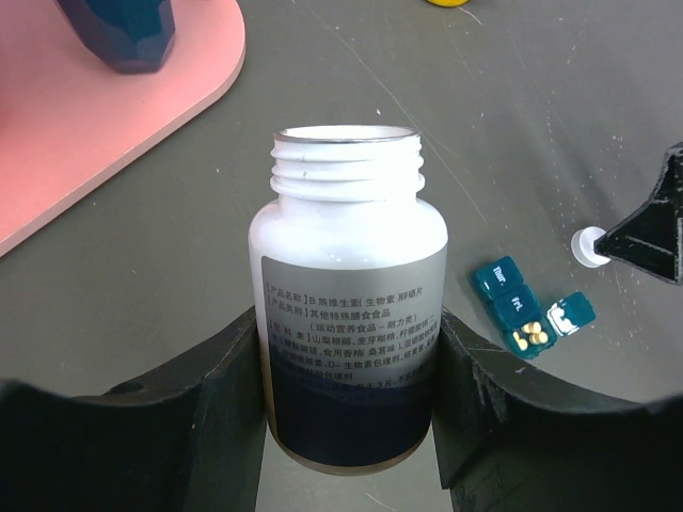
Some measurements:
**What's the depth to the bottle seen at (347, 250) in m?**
0.086 m.

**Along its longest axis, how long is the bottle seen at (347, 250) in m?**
0.089 m.

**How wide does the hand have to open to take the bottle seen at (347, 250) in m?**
0.046 m.

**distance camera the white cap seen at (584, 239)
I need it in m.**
0.408 m.

